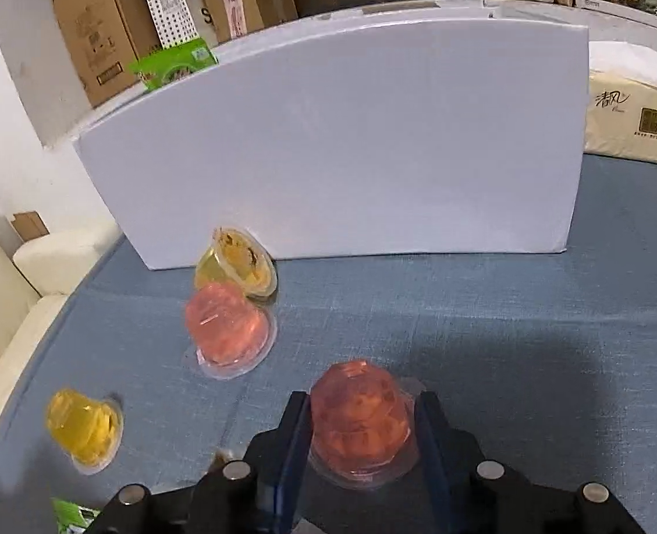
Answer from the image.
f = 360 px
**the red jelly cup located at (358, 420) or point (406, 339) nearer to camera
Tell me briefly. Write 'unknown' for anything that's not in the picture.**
the red jelly cup located at (358, 420)

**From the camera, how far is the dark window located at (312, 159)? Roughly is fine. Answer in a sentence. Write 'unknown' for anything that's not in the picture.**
unknown

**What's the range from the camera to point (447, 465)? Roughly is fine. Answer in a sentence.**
I'd say 7 centimetres.

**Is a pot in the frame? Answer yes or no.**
No

